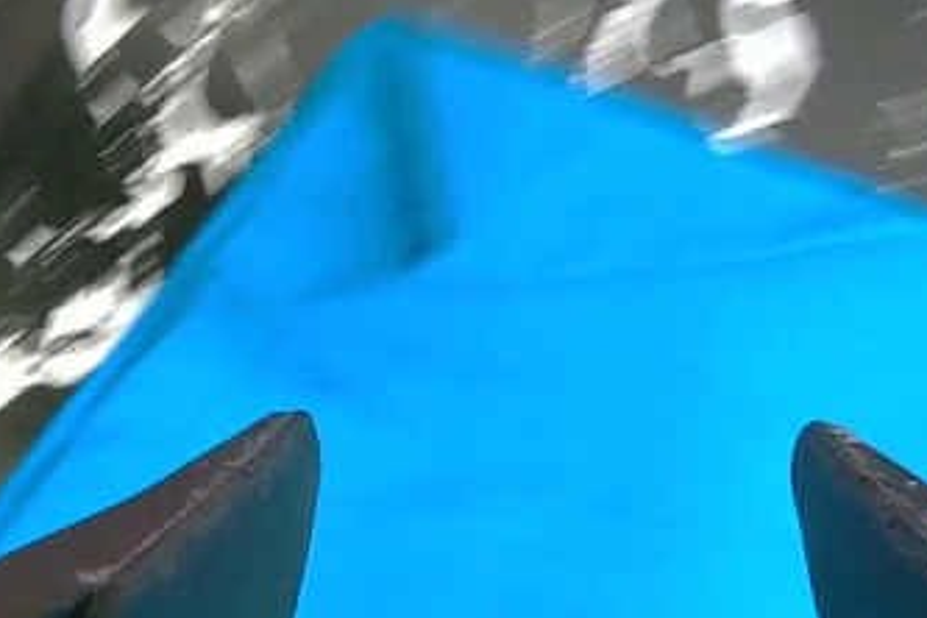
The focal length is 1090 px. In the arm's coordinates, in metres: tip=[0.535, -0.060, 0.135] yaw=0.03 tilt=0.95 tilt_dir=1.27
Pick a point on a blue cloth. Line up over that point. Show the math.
Blue cloth: at (560, 327)
Spot straight below the gripper: (337, 396)
Gap right in the picture ≈ 0.062 m
Gap up in the picture ≈ 0.018 m
Picture right, in the arm's axes = (cos(yaw), sin(yaw)) = (cos(0.03), sin(0.03)) = (1.000, 0.030)
Picture up, in the arm's axes = (-sin(yaw), cos(yaw)) = (-0.030, 1.000)
Move = gap right · picture right + gap up · picture up = 0.062 · (1.000, 0.030) + 0.018 · (-0.030, 1.000) = (0.061, 0.020) m
Target = tip + move = (0.535, -0.060) + (0.061, 0.020) = (0.596, -0.040) m
Length of the move = √(0.061² + 0.020²) = 0.064 m
Lined up already (within 0.02 m)? 0.064 ≥ 0.02, so no
